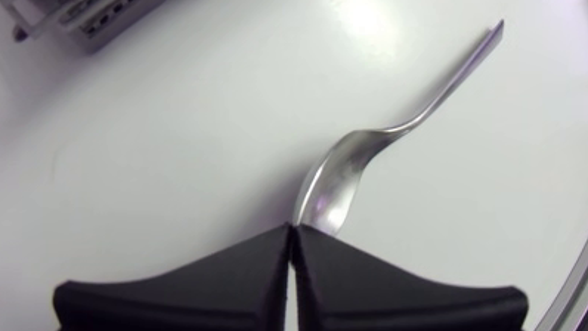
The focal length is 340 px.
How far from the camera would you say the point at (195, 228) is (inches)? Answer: Its depth is about 5.4 inches.
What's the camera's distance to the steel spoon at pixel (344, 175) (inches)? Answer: I'd say 5.7 inches.
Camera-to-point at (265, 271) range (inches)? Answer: About 2.6 inches from the camera.
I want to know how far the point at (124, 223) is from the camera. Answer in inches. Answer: Maybe 5.1 inches.
